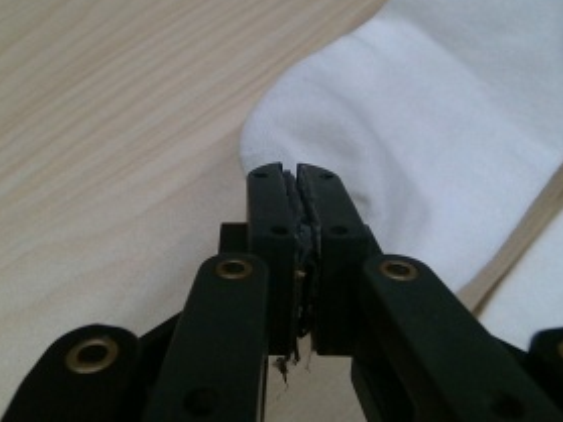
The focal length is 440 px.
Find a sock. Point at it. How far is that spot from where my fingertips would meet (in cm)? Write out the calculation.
Where the fingertips would meet: at (289, 209), depth ≈ 11.4 cm
Sock: at (446, 101), depth ≈ 15.3 cm
Forward = object depth - fingertip depth = 15.3 - 11.4 = 3.9 cm
Right of the fingertips ≈ 5.9 cm
Down from the fingertips ≈ -3.5 cm
Straight-line distance = √(forward² + right² + down²) = √(3.9² + 5.9² + (-3.5)²) = 7.9 cm
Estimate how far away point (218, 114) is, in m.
0.18
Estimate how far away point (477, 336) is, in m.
0.06
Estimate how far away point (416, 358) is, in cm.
5.3
